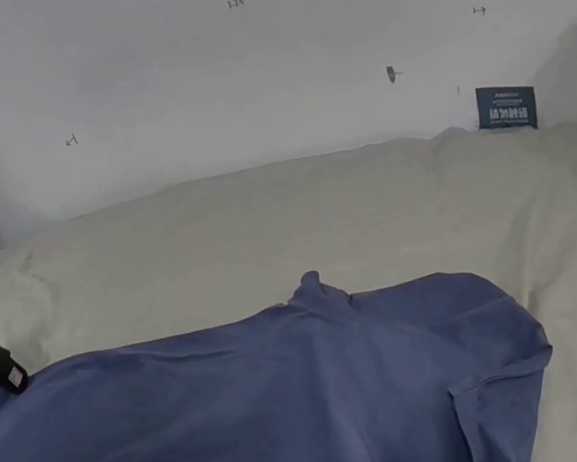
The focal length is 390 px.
- camera to the point at (196, 81) distance pls
- 105.4 cm
- When you look at this picture and think about how far things are from the camera, which would you say is nearer, the point at (374, 109) or the point at (279, 278)?
- The point at (279, 278)
- Along the viewing direction, how far away is the point at (274, 152)?
- 111.7 cm
- Compare the depth of the point at (333, 200) and the point at (570, 304). Which is farther?
- The point at (333, 200)
- Give the depth of the point at (155, 189) relative to the camera.
- 120.6 cm
- Length of the straight line joining the point at (333, 200) and the point at (155, 189)?
- 73.9 cm
- How far is the point at (279, 278) from the point at (570, 304)?
- 31.7 cm
- Tell me how far it is between the point at (196, 81) and the point at (374, 109).
- 48.8 cm
